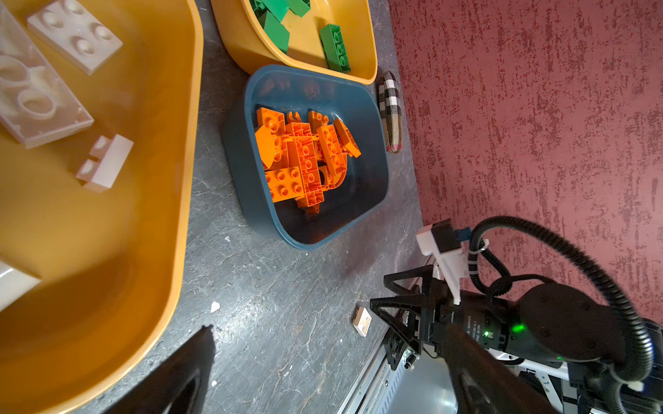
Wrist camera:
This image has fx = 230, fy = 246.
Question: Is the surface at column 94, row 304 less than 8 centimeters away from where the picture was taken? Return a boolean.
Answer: False

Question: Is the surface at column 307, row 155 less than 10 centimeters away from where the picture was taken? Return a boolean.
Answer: False

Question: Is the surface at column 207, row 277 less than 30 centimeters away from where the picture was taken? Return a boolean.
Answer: True

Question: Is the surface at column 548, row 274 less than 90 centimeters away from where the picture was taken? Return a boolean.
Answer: True

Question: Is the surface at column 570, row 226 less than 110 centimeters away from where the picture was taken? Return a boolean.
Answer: True

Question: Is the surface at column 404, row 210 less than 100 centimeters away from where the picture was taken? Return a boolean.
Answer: True

